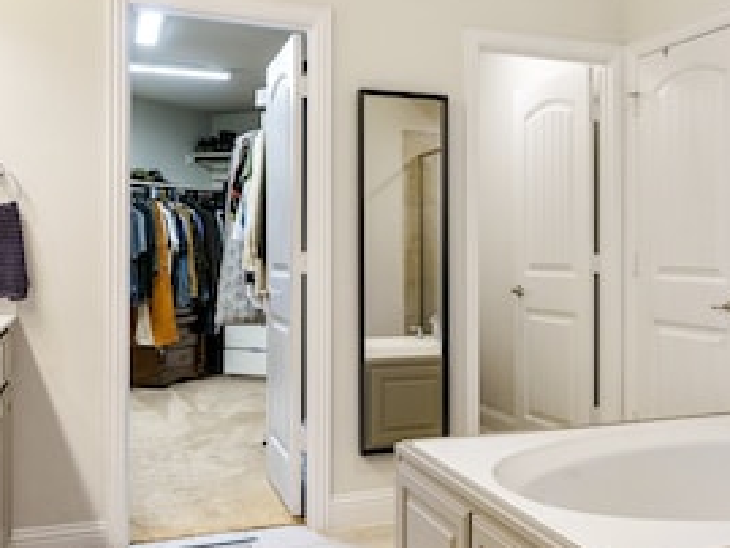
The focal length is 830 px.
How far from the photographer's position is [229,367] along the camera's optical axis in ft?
24.4

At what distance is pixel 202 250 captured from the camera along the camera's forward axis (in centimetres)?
696

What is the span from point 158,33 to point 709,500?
469cm

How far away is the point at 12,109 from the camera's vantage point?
3067mm

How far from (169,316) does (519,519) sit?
472 cm

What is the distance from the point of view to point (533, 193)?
4.29 meters

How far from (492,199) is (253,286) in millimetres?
1416

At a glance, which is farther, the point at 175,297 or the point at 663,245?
the point at 175,297

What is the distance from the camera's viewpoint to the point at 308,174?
3374mm

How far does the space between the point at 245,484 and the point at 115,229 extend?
61.1 inches

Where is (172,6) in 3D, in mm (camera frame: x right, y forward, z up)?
(-710, 3195, 1006)

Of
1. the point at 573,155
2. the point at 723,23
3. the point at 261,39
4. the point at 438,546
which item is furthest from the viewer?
the point at 261,39

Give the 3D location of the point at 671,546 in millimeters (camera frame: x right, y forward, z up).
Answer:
(593, 1555, -526)

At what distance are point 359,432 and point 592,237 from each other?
143 cm

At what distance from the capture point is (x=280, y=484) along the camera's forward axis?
12.6ft

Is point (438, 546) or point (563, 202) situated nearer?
point (438, 546)

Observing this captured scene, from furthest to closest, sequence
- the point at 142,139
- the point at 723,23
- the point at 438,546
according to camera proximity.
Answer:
1. the point at 142,139
2. the point at 723,23
3. the point at 438,546

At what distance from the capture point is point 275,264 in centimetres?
395

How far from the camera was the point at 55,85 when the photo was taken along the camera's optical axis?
3098mm

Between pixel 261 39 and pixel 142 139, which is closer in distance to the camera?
pixel 261 39

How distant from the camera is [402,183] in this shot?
3467mm

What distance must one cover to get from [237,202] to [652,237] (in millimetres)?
2960

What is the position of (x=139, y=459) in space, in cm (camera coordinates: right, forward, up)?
(-118, 462, -99)
